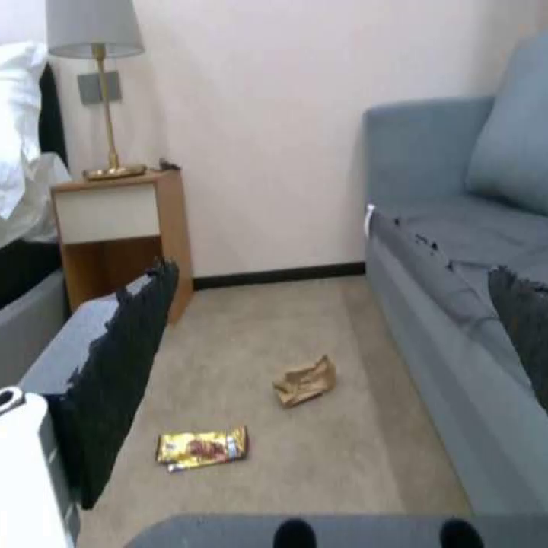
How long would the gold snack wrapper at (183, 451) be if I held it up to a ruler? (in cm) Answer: 20.6cm or so.
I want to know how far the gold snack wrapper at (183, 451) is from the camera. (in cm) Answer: About 84.7cm.
